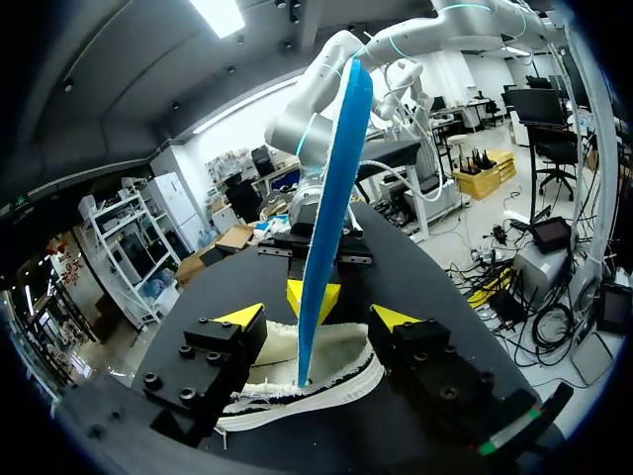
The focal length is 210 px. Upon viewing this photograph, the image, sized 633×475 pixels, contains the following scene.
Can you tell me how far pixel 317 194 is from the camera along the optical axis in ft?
1.043

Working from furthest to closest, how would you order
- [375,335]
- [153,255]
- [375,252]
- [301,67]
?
[301,67] → [153,255] → [375,252] → [375,335]

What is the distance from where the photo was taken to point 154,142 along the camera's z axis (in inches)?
130.13

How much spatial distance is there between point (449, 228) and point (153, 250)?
400.5cm

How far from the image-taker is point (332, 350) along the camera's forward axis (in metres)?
0.219

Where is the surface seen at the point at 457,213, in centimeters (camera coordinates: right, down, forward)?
(125.4, -17.3, 158.7)

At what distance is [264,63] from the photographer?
316.6 centimetres

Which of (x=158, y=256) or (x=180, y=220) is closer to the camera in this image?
(x=158, y=256)

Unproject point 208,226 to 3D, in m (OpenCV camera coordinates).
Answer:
(-2.414, -0.138, 4.128)

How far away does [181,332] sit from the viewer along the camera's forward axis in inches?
15.00

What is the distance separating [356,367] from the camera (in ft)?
0.490

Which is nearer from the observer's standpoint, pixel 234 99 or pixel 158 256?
pixel 158 256

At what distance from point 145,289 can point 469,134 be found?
731.0 cm

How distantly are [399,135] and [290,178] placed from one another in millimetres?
2894

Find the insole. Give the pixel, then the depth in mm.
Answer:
(331, 228), 74 mm

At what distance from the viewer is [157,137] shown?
340.4 centimetres

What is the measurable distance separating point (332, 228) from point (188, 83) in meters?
4.520

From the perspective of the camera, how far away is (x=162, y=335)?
39.1 cm

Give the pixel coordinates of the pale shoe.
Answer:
(316, 381)
